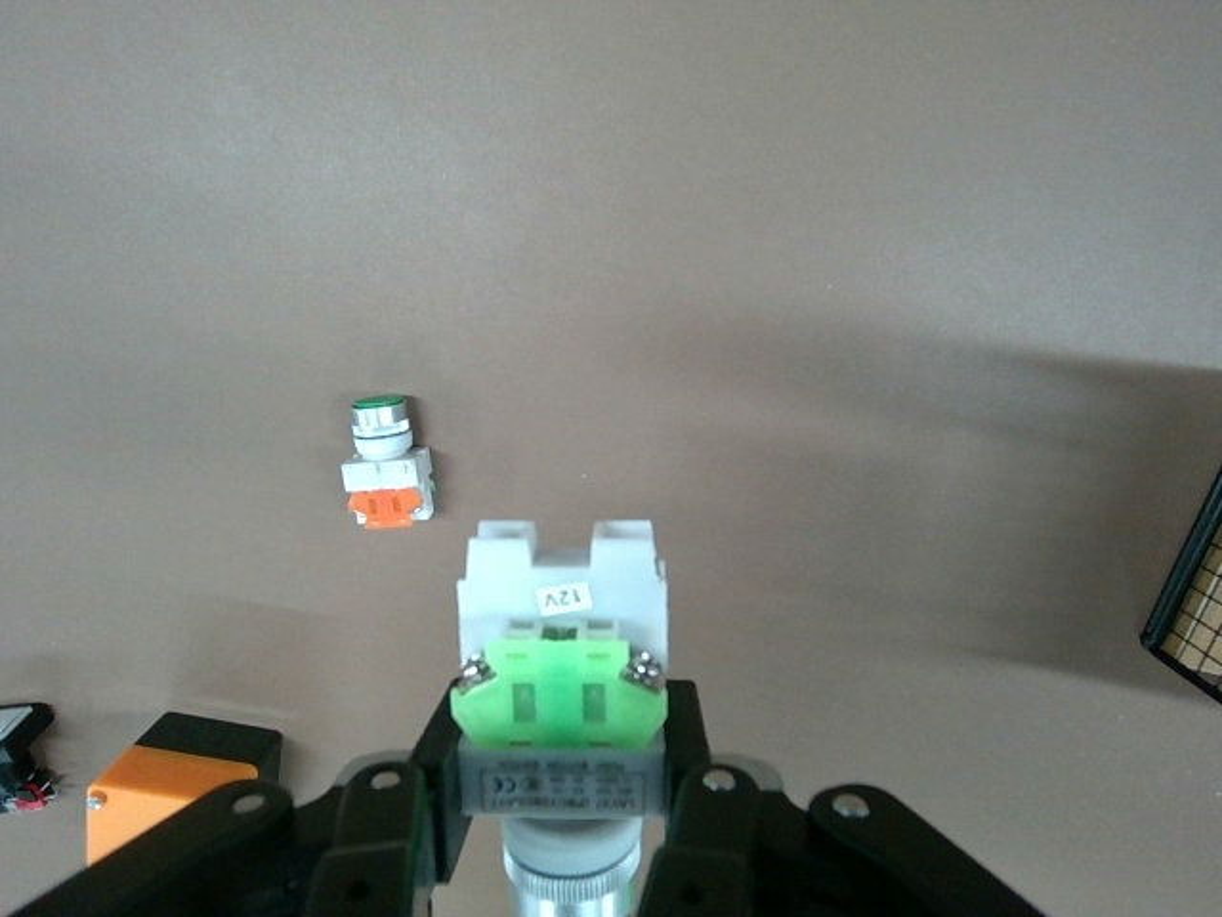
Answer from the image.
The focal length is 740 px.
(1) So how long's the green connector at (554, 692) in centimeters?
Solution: Around 3.7 centimetres, longest side.
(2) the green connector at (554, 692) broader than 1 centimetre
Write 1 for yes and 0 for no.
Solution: 1
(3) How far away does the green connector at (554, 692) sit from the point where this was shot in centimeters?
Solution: Close to 13.1 centimetres.
